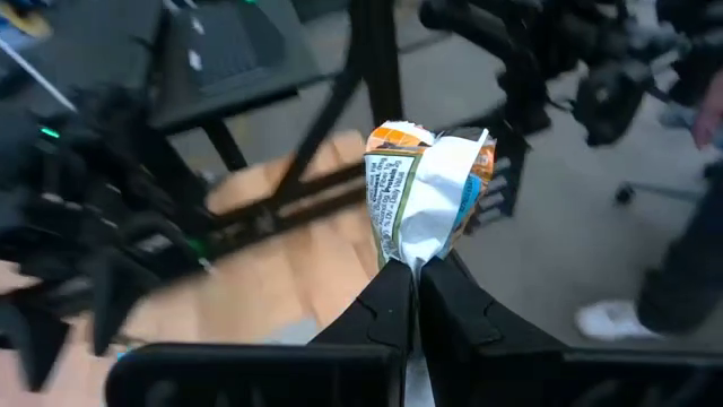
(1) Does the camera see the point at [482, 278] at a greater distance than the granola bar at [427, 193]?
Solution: Yes
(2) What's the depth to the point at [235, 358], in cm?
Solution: 3.5 cm
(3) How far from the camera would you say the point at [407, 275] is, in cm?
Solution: 8.9 cm
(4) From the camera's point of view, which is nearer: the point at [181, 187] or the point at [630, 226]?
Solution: The point at [181, 187]
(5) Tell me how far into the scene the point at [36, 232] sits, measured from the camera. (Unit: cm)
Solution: 28.2 cm
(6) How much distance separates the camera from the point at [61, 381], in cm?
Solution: 45.3 cm
